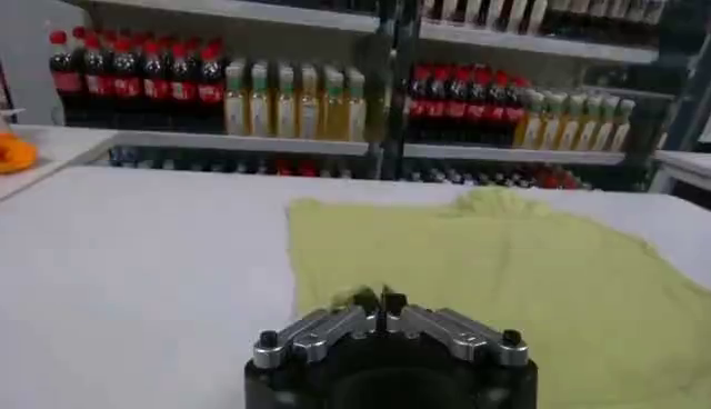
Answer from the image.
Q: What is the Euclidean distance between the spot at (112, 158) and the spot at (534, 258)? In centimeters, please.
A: About 127.2 centimeters.
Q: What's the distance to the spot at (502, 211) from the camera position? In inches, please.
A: Approximately 23.9 inches.
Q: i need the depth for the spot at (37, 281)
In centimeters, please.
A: Close to 34.0 centimeters.
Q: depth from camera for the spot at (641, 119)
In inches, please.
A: I'd estimate 51.4 inches.
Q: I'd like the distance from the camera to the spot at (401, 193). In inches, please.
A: Somewhere near 24.9 inches.
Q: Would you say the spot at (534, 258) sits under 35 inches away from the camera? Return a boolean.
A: True
